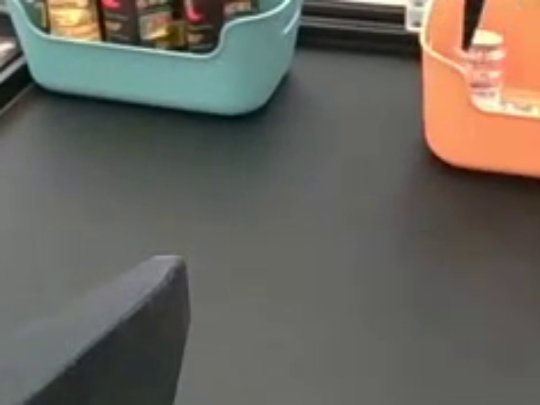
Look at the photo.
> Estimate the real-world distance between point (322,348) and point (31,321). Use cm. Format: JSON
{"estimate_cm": 14.0}
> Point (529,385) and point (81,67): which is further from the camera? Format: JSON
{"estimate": "point (81,67)"}
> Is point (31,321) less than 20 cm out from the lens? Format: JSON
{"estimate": false}
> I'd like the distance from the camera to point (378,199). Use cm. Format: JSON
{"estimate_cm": 45.6}
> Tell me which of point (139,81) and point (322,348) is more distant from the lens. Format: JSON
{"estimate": "point (139,81)"}
